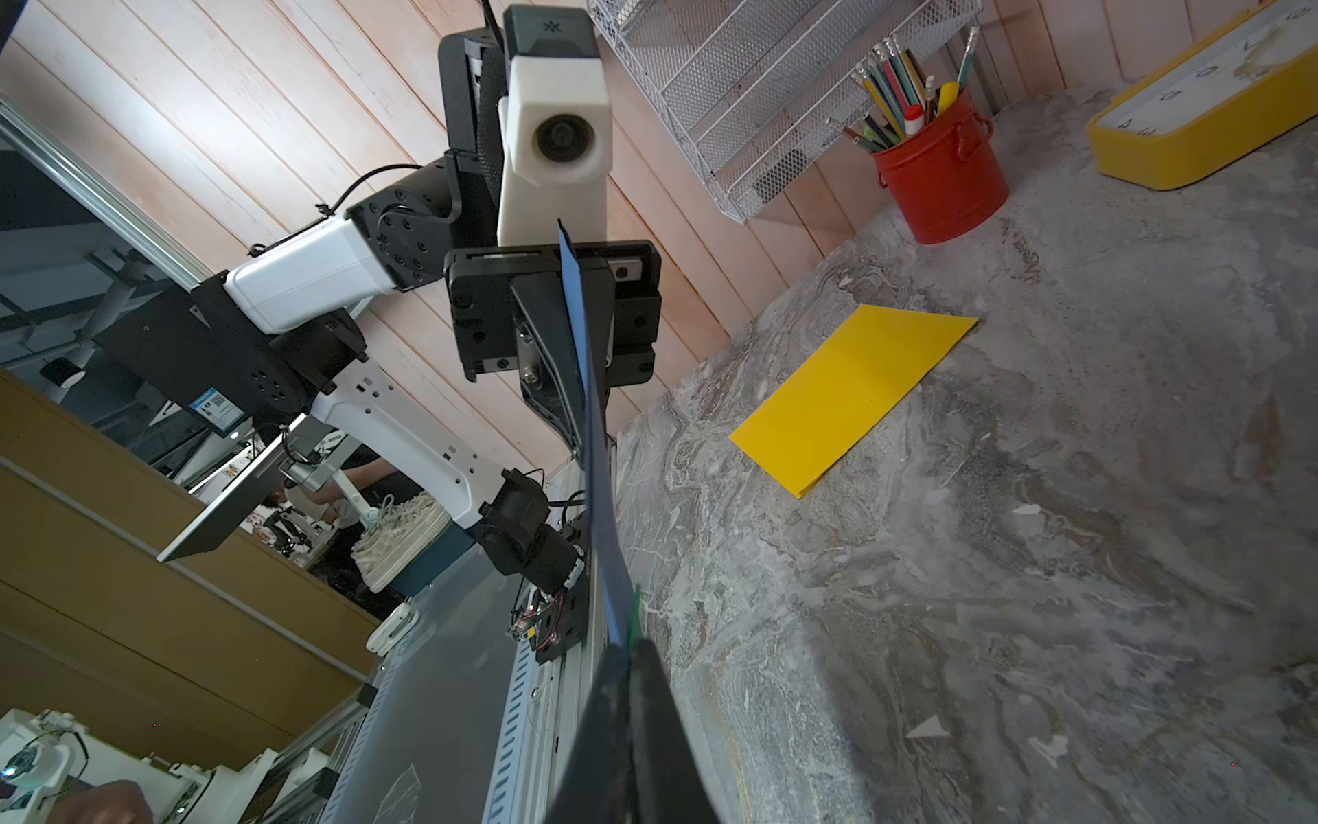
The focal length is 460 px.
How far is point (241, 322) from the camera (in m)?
0.385
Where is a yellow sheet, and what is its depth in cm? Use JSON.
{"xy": [889, 345], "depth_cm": 45.1}
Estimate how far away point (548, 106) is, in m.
0.159
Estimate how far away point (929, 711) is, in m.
0.242
